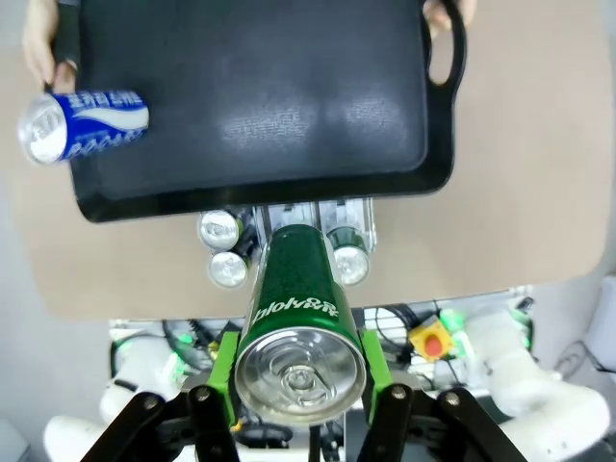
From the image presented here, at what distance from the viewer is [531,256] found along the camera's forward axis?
1.728 ft

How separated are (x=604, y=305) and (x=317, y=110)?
2.074 meters

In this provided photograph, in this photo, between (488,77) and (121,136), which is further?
(488,77)

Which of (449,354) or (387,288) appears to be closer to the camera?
(387,288)

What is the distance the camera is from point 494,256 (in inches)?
20.92

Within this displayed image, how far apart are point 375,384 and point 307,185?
262 millimetres

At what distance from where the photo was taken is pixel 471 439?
3.04 inches

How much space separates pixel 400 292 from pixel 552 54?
0.477 meters

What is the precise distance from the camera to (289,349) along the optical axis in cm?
11.3

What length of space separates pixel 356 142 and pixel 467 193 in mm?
258

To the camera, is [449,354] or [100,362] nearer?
[449,354]

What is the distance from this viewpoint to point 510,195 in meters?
0.493

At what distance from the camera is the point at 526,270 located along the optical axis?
1.761 feet

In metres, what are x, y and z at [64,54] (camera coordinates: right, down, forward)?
(-0.281, -0.214, 0.291)

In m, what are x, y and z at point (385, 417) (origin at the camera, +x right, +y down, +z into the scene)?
(0.021, 0.049, 0.086)

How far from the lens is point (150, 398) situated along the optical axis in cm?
9.5

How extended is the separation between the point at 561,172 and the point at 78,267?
2.951 feet

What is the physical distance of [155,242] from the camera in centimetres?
55.6

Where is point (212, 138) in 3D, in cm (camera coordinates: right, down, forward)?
(-9.7, -10.2, 33.3)

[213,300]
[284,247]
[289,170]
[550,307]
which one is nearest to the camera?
[284,247]

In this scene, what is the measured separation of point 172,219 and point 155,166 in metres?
0.209

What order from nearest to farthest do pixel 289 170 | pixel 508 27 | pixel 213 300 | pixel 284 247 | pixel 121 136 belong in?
pixel 284 247 < pixel 121 136 < pixel 289 170 < pixel 508 27 < pixel 213 300

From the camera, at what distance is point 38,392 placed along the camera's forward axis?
2.060m
